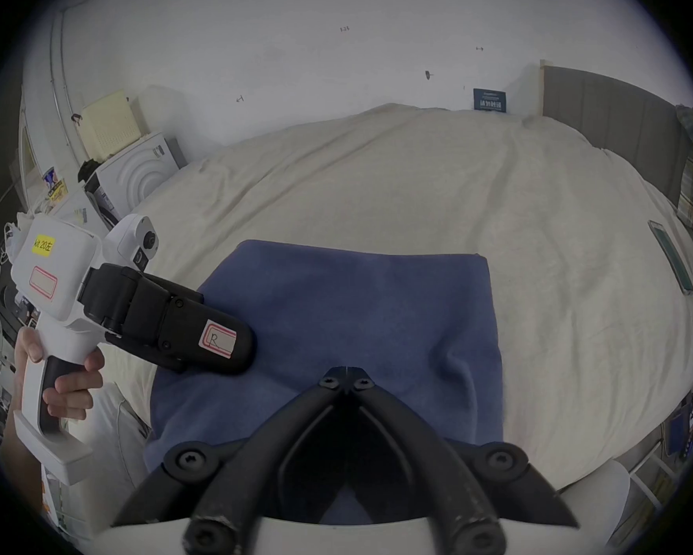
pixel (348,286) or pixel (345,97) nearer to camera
It's pixel (348,286).
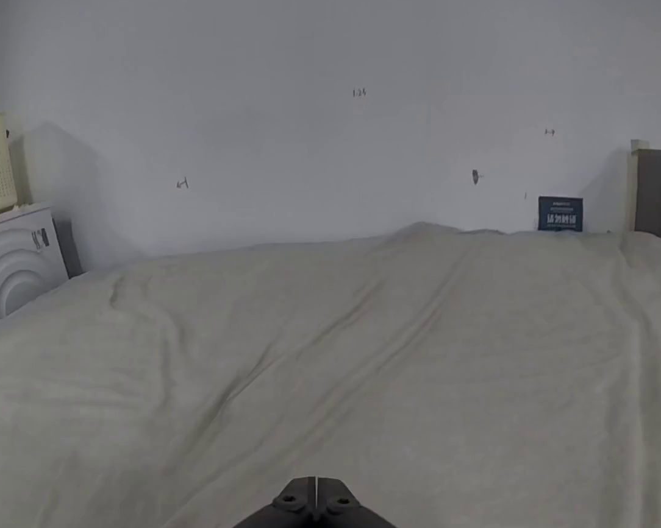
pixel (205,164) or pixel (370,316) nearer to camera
It's pixel (370,316).
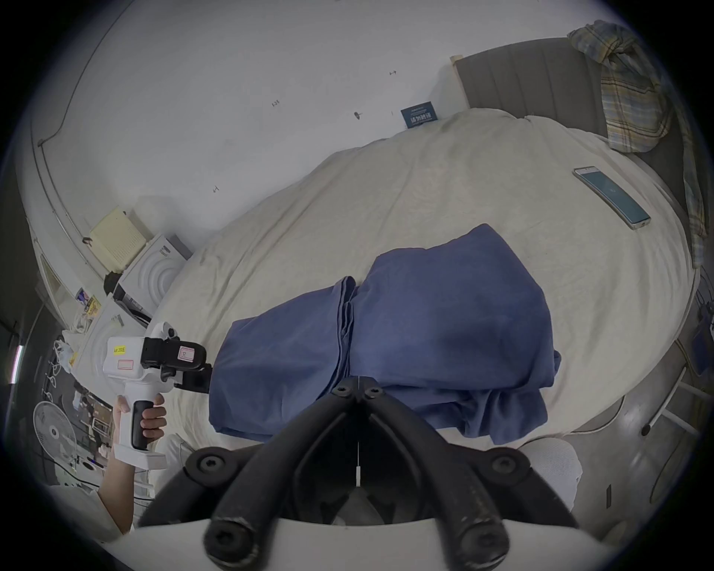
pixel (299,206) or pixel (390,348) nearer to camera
It's pixel (390,348).
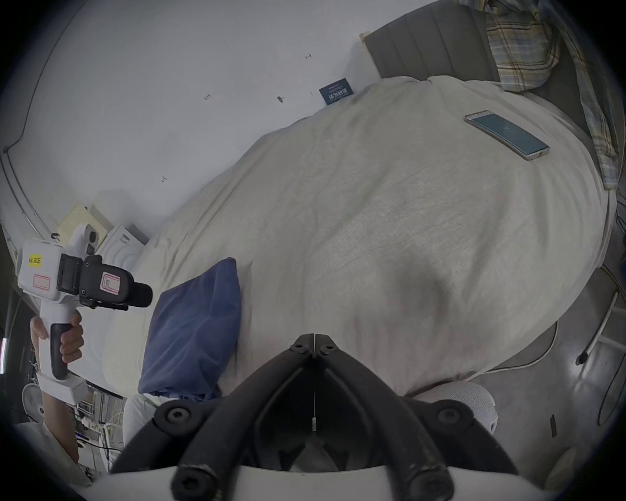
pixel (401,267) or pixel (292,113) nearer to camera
It's pixel (401,267).
